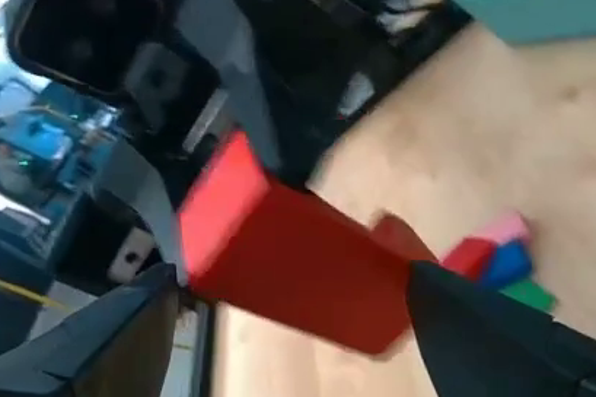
From the wrist camera view, how far is the red block at [286, 260] from the fingertips?
Answer: 1.0 cm
